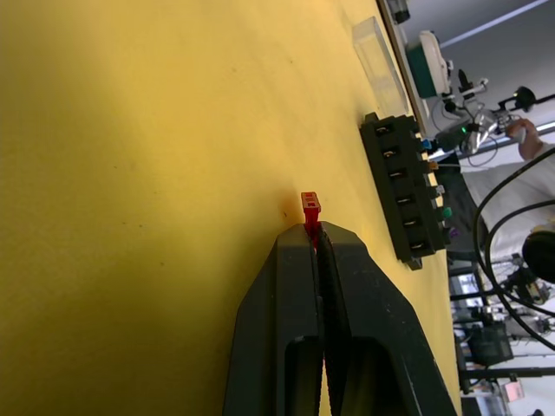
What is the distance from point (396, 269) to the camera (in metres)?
0.216

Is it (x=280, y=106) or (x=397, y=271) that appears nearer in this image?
(x=280, y=106)

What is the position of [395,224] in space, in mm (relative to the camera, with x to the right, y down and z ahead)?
(77, 14, 219)

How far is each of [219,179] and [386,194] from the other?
16.0 cm

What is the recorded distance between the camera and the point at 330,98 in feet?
0.623

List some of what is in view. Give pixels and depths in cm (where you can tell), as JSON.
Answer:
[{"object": "clear cover", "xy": [381, 55]}, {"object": "red fuse", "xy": [310, 205], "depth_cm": 9.9}]

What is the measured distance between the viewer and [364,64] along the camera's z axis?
11.76 inches

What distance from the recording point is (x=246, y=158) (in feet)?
0.327

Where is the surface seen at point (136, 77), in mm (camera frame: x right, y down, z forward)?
(-30, -27, 74)

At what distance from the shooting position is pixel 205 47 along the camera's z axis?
0.320 feet

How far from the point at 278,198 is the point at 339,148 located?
82 millimetres

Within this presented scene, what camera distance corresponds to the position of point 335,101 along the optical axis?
0.197m

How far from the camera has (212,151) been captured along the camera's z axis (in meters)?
0.087

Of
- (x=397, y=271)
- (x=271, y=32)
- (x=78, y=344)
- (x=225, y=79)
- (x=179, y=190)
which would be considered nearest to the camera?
(x=78, y=344)

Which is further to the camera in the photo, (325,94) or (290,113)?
(325,94)

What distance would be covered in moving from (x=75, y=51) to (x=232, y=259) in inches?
2.12

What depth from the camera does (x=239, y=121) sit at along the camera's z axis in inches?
4.00

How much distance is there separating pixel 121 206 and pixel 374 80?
29.6 centimetres
